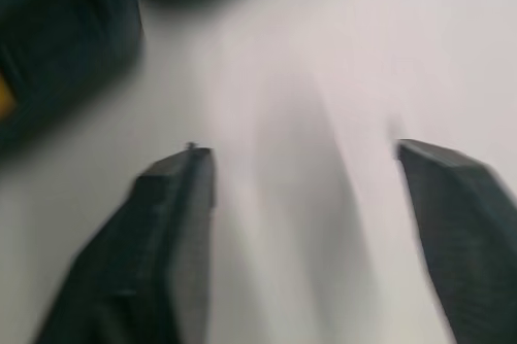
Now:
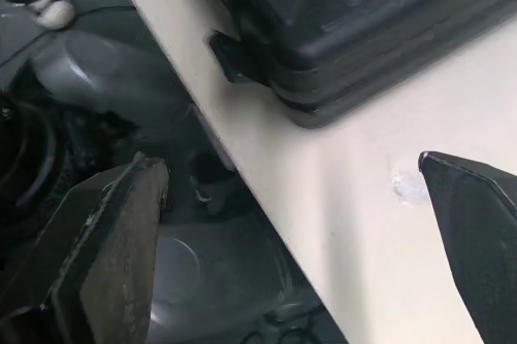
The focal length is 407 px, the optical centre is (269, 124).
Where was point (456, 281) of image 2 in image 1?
on the gripper
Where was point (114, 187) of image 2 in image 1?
on the gripper
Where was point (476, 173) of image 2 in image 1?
on the gripper
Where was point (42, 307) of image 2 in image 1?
on the gripper
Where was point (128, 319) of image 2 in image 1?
on the gripper
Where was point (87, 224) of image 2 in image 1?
on the gripper
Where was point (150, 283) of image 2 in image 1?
on the gripper
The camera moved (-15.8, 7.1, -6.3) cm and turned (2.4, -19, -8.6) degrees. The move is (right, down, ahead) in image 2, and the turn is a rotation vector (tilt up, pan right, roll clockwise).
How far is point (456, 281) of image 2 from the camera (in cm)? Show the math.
Same point in image 1: it moves with the camera, so can't triangulate
Depth ≈ 8.5 cm
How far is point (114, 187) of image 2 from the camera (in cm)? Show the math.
Same point in image 1: it moves with the camera, so can't triangulate
Depth ≈ 7.2 cm
